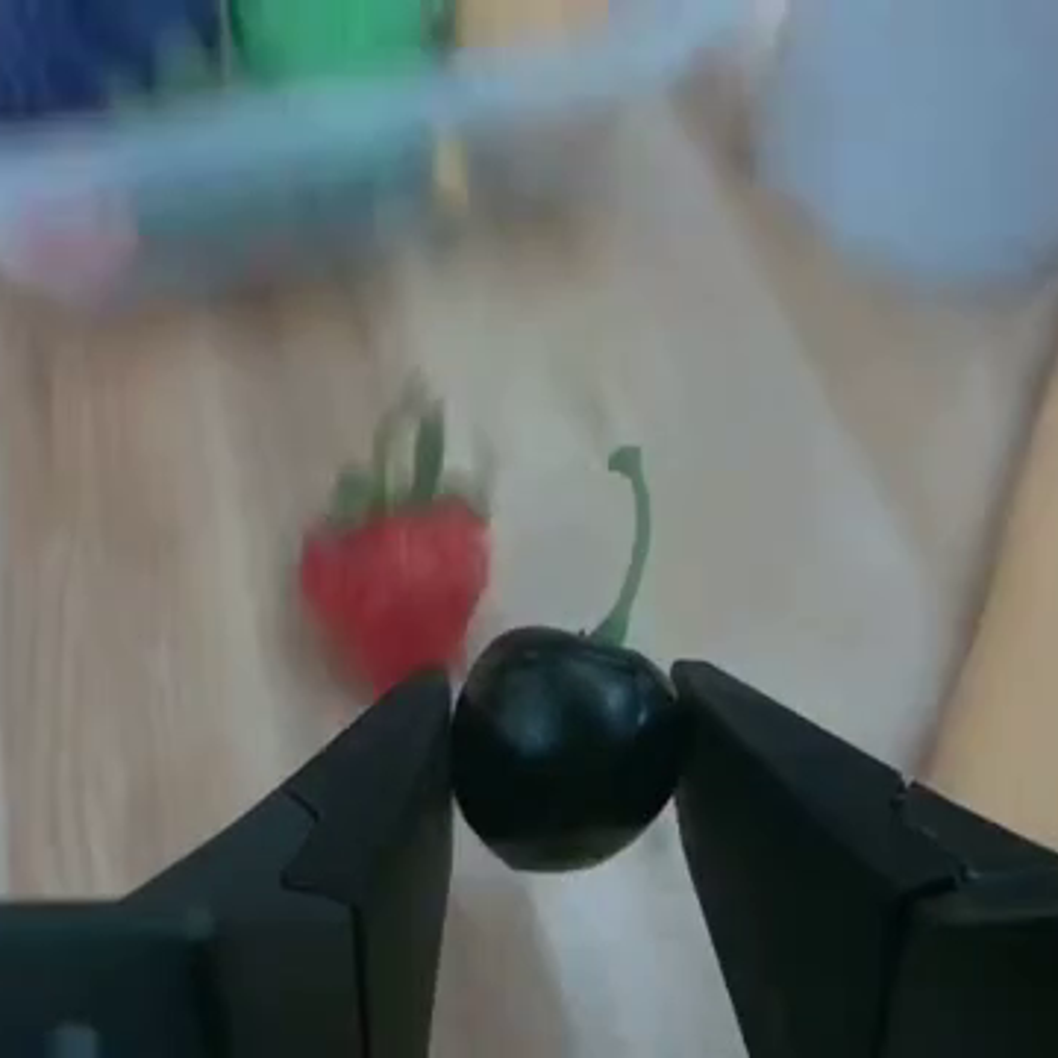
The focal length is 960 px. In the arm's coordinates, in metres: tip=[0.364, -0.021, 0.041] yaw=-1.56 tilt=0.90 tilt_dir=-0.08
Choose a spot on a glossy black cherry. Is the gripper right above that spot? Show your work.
Glossy black cherry: at (562, 745)
Where the gripper would land: (564, 695)
Offset right in the image: about -0.003 m
Offset up in the image: about -0.009 m
Image right, in the arm's axes = (cos(yaw), sin(yaw)) = (cos(-1.56), sin(-1.56)) = (0.011, -1.000)
Image up, in the arm's axes = (-sin(yaw), cos(yaw)) = (1.000, 0.011)
Move = offset right * image right + offset up * image up = -0.003 * (0.011, -1.000) + (-0.009) * (1.000, 0.011) = (-0.009, 0.003) m
Goal = tip + move = (0.364, -0.021) + (-0.009, 0.003) = (0.355, -0.018) m
Length of the move = sqrt((-0.009)^2 + 0.003^2) = 0.009 m
Lined up (within 0.02 m)? 0.009 < 0.02, so yes
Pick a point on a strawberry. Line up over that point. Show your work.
Strawberry: at (398, 580)
Where the gripper would land: (564, 695)
Offset right in the image: about -0.019 m
Offset up in the image: about 0.031 m
Image right, in the arm's axes = (cos(yaw), sin(yaw)) = (cos(-1.56), sin(-1.56)) = (0.011, -1.000)
Image up, in the arm's axes = (-sin(yaw), cos(yaw)) = (1.000, 0.011)
Move = offset right * image right + offset up * image up = -0.019 * (0.011, -1.000) + 0.031 * (1.000, 0.011) = (0.031, 0.019) m
Goal = tip + move = (0.364, -0.021) + (0.031, 0.019) = (0.395, -0.002) m
Length of the move = sqrt(0.031^2 + 0.019^2) = 0.036 m
Already lined up (within 0.02 m)? 0.036 >= 0.02, so no
